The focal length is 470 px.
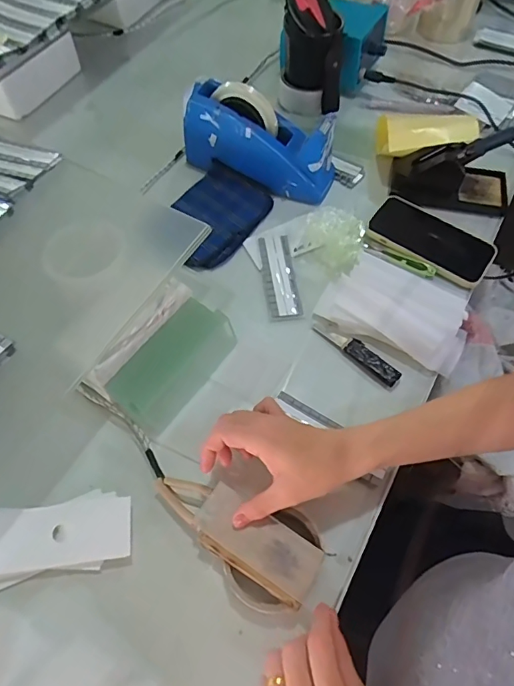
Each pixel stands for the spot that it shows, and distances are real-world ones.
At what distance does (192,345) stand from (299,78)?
0.475 m

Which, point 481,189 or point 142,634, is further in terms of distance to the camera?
point 481,189

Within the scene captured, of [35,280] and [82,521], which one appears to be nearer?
[82,521]

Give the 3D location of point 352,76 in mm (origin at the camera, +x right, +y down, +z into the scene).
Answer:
(157, -438, 767)

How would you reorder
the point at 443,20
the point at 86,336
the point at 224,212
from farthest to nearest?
1. the point at 443,20
2. the point at 224,212
3. the point at 86,336

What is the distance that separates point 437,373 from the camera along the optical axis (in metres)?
0.534

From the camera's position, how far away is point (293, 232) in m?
0.642

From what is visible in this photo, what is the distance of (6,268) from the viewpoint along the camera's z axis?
19.54 inches

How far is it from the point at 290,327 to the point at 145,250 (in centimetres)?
19.0

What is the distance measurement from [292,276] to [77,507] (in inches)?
14.32

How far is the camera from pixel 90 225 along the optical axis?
533 mm

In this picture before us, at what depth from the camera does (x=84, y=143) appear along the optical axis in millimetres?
765

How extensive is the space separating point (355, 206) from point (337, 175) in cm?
5.5

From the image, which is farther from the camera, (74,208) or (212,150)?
(212,150)

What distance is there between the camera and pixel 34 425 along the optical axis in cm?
48.2

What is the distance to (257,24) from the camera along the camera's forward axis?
914 millimetres

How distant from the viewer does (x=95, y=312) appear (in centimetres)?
49.8

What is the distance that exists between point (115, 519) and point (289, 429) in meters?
0.186

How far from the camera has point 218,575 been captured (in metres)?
0.430

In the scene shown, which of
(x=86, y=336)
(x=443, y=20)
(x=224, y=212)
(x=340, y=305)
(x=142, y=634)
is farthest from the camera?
(x=443, y=20)

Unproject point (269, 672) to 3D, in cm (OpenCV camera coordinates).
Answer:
(0.9, 24.5, 34.8)

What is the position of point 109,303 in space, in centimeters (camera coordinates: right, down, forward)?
(-15.9, -4.3, 50.4)

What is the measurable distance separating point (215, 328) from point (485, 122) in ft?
1.893
